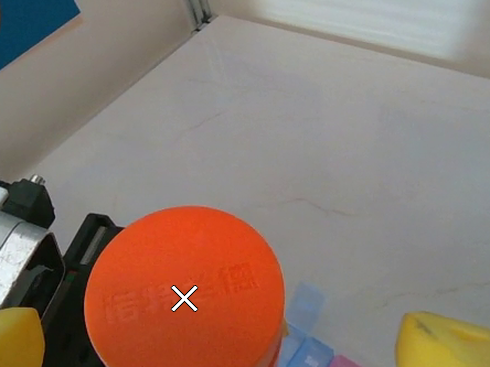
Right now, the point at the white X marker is 0.5 inches from the gripper tips.
